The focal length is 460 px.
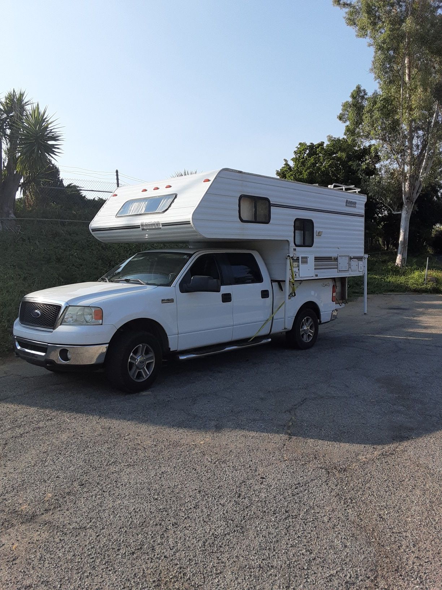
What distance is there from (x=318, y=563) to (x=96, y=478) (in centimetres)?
184

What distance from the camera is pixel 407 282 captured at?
791 inches

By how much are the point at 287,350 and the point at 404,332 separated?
351 cm

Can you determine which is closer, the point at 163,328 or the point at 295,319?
the point at 163,328

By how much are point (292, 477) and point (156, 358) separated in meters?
2.73

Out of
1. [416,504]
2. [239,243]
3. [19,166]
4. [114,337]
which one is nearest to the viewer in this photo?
[416,504]

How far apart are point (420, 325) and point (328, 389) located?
6.43m

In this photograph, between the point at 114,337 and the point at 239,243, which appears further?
the point at 239,243

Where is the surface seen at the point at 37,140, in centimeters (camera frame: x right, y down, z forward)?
(-525, -444, 1326)

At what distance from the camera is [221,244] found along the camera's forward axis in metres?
7.76

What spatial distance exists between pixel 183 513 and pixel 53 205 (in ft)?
43.9

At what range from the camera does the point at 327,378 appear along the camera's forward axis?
260 inches

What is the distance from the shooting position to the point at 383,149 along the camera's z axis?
2327cm

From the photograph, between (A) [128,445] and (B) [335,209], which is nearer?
(A) [128,445]

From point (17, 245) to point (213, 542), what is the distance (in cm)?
1079

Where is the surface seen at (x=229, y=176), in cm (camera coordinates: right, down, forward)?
(12, -173, 674)

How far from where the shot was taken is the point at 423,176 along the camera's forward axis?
22219mm

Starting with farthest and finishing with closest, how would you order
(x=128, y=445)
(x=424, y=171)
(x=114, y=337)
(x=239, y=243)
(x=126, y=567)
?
(x=424, y=171) > (x=239, y=243) > (x=114, y=337) > (x=128, y=445) > (x=126, y=567)

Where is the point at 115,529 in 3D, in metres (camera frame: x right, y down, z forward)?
(-0.69, 1.53, 3.02)

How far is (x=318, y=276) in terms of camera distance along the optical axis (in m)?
8.71

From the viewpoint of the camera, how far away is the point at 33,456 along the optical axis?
4.05 m

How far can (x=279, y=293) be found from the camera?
26.6 feet

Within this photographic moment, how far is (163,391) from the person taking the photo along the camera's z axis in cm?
591
